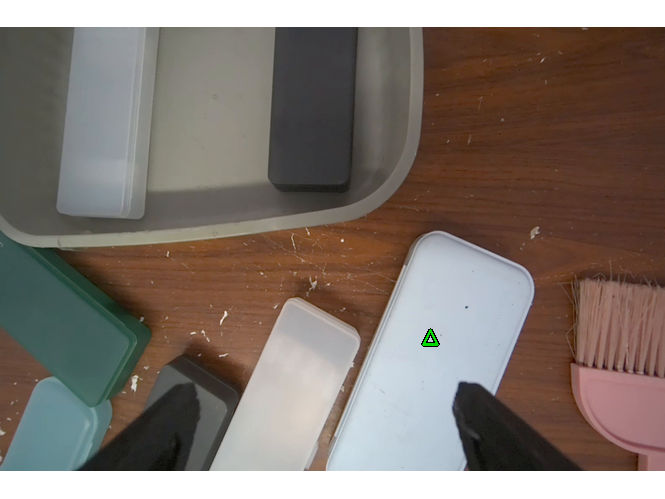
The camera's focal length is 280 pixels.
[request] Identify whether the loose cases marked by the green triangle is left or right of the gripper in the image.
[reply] right
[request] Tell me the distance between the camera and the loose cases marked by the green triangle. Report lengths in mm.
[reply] 210 mm
